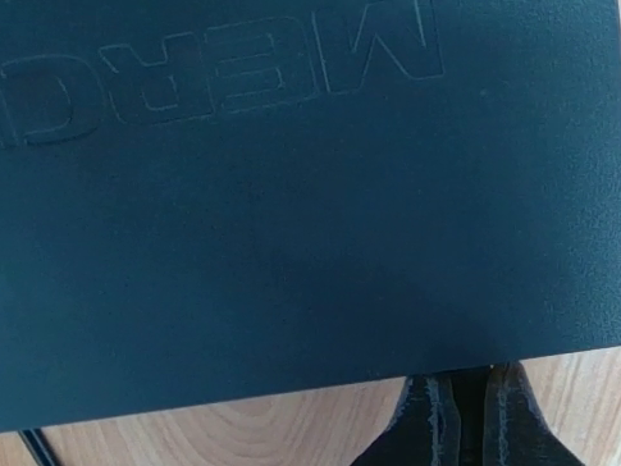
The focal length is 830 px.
<question>how far apart point <571, 402> and point <104, 205>
(a) 0.057 meters
(b) 0.153 meters
(c) 0.035 meters
(d) 0.094 meters</question>
<answer>(d) 0.094 meters</answer>
<question>From this vantage point, how far off is point <589, 281>?
(a) 0.021 meters
(b) 0.065 meters
(c) 0.116 meters
(d) 0.037 meters</question>
<answer>(c) 0.116 meters</answer>
<question>Estimate the distance between the camera and point <41, 320>.
(a) 0.253 meters
(b) 0.134 meters</question>
<answer>(b) 0.134 meters</answer>
<question>Point <315, 439> or point <177, 378>: which one is farther away from the camera?
(a) point <315, 439>
(b) point <177, 378></question>
<answer>(a) point <315, 439></answer>
<question>Say the depth of point <571, 402>.
(a) 0.158 meters
(b) 0.066 meters
(c) 0.102 meters</question>
<answer>(a) 0.158 meters</answer>
<question>What is the distance between the camera and point <104, 205>?
(a) 0.086 meters
(b) 0.127 meters</question>
<answer>(b) 0.127 meters</answer>
<question>Say the depth of point <278, 329>.
(a) 0.228 meters
(b) 0.128 meters</question>
<answer>(b) 0.128 meters</answer>
